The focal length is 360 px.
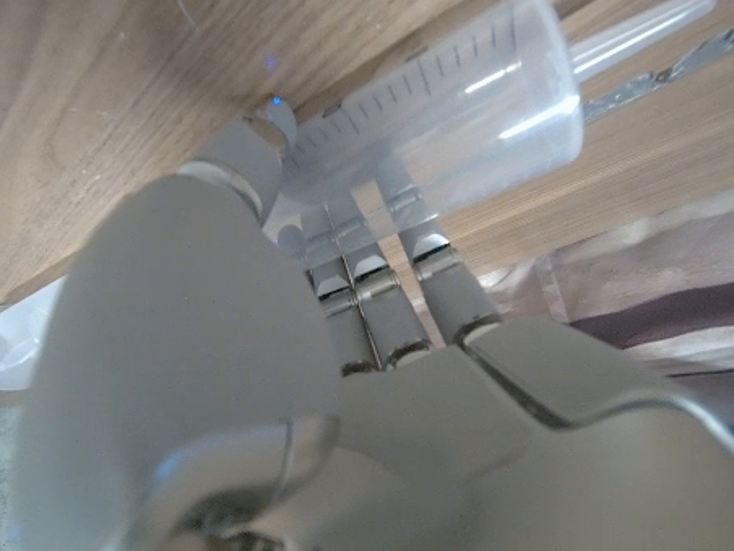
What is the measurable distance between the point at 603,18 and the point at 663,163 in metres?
0.161

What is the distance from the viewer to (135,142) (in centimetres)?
11.2

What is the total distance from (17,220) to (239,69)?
0.109m

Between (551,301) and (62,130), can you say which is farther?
(551,301)

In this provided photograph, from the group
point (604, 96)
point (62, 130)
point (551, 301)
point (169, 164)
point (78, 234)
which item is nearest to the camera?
point (62, 130)

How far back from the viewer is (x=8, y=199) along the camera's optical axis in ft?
0.382

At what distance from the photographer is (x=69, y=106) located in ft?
0.309

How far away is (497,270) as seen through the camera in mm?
392

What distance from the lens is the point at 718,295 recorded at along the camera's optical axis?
14.76 inches

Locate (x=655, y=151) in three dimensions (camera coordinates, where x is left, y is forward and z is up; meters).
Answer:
(-0.163, 0.233, 0.065)

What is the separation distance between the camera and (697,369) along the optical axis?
1.215 ft

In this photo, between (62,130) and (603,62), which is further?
(603,62)

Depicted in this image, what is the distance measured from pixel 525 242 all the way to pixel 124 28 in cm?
31.6

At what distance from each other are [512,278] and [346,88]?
0.374 m

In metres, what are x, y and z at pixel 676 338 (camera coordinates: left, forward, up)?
(-0.285, 0.379, -0.055)

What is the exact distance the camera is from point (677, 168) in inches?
10.40

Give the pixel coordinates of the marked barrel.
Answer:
[460,111]

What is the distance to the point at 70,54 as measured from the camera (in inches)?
3.26
